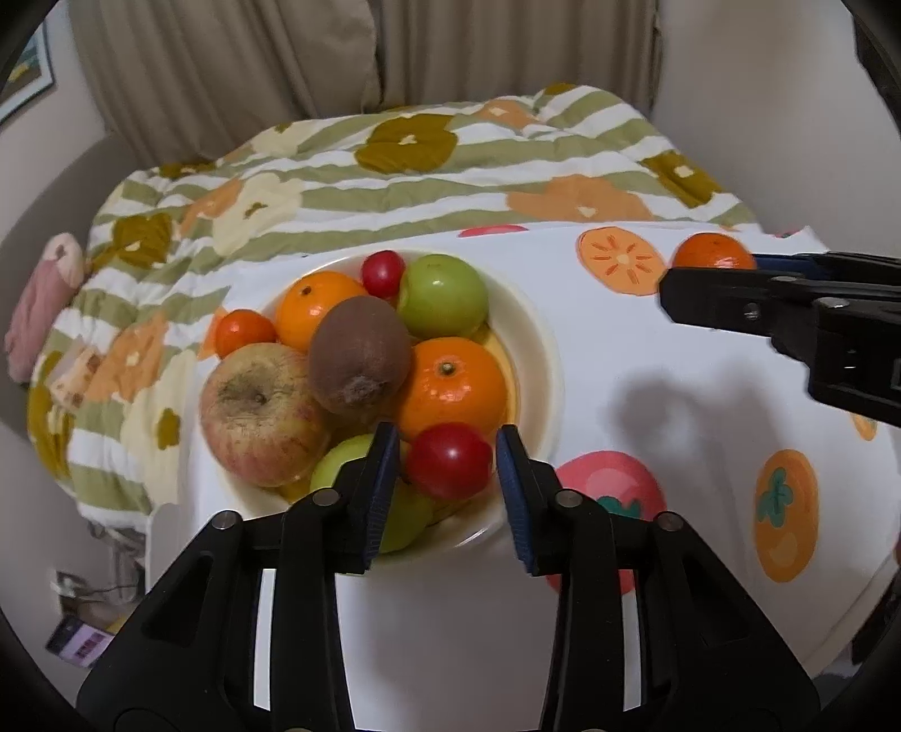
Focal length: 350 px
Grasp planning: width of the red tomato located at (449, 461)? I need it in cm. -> The red tomato located at (449, 461): about 2.8 centimeters.
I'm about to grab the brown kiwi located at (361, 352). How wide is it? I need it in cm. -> roughly 4.9 centimeters
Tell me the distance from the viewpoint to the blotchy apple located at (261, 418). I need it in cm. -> I'd estimate 13.0 centimeters.
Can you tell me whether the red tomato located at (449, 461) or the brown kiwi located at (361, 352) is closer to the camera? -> The nearer one is the red tomato.
